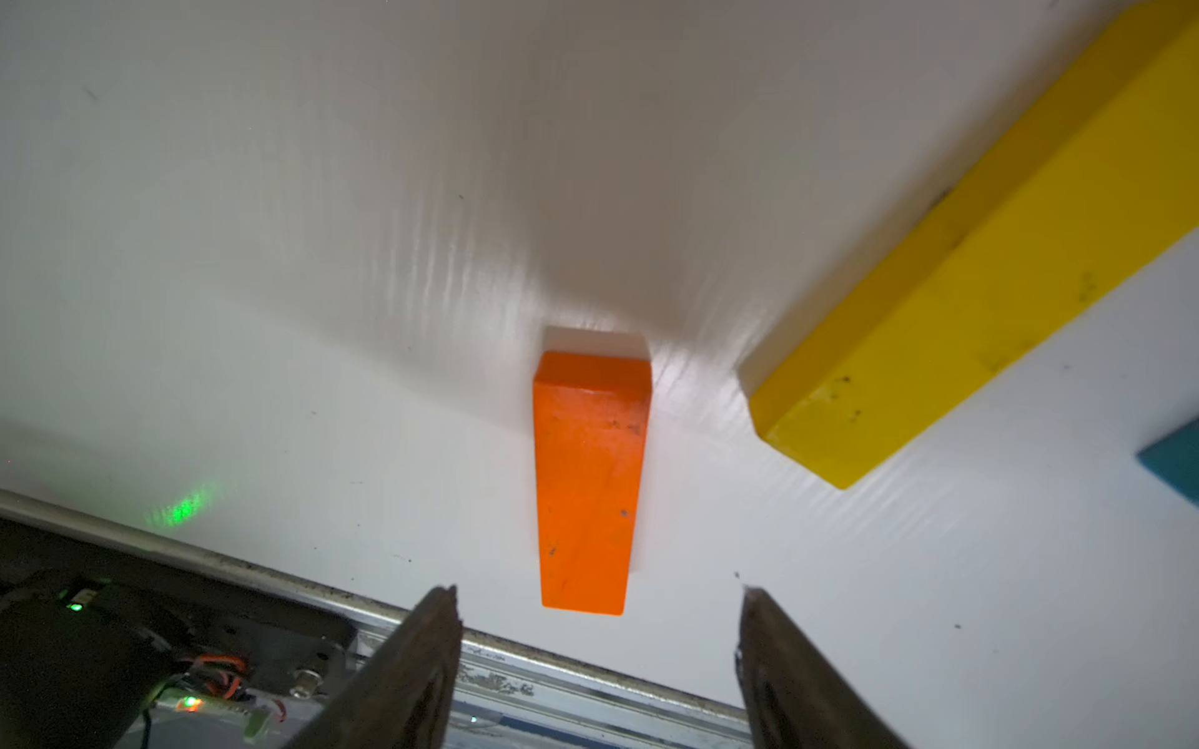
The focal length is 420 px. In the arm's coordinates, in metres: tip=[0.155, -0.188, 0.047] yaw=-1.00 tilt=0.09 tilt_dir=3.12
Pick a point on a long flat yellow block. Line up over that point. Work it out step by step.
Long flat yellow block: pixel (973, 259)
Spot straight below the gripper: (603, 514)
Offset right in the image ≈ 0.066 m
Offset up in the image ≈ 0.069 m
Image right, in the arm's axes = (cos(yaw), sin(yaw)) = (cos(-1.00), sin(-1.00)) = (0.540, -0.841)
Image up, in the arm's axes = (-sin(yaw), cos(yaw)) = (0.841, 0.540)
Move = offset right · image right + offset up · image up = 0.066 · (0.540, -0.841) + 0.069 · (0.841, 0.540) = (0.094, -0.018) m
Target = tip + move = (0.155, -0.188) + (0.094, -0.018) = (0.249, -0.206) m
Distance to move = √(0.094² + (-0.018)²) = 0.096 m
Lined up already (within 0.02 m)? 0.096 ≥ 0.02, so no
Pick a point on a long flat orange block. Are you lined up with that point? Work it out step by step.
Long flat orange block: pixel (587, 479)
Spot straight below the gripper: (603, 514)
Offset right in the image ≈ -0.004 m
Offset up in the image ≈ 0.012 m
Image right, in the arm's axes = (cos(yaw), sin(yaw)) = (cos(-1.00), sin(-1.00)) = (0.540, -0.841)
Image up, in the arm's axes = (-sin(yaw), cos(yaw)) = (0.841, 0.540)
Move = offset right · image right + offset up · image up = -0.004 · (0.540, -0.841) + 0.012 · (0.841, 0.540) = (0.008, 0.010) m
Target = tip + move = (0.155, -0.188) + (0.008, 0.010) = (0.163, -0.178) m
Distance to move = √(0.008² + 0.010²) = 0.013 m
Lined up (within 0.02 m)? 0.013 < 0.02, so yes
